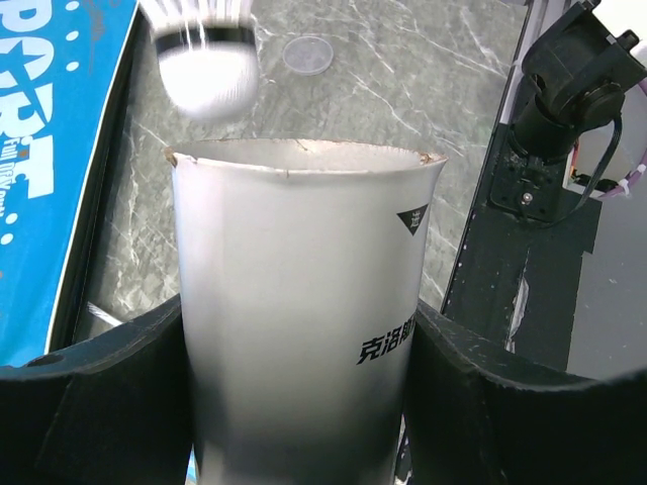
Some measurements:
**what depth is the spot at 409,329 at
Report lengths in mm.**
approx. 97 mm

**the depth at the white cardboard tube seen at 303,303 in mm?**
approx. 75 mm

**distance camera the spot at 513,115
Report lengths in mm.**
approx. 462 mm

